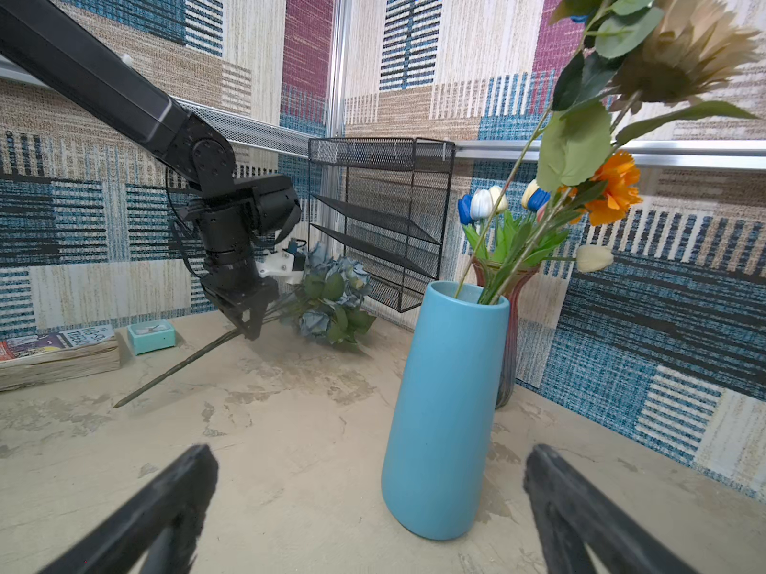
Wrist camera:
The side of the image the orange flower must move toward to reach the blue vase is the left.
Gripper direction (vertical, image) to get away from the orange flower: down.
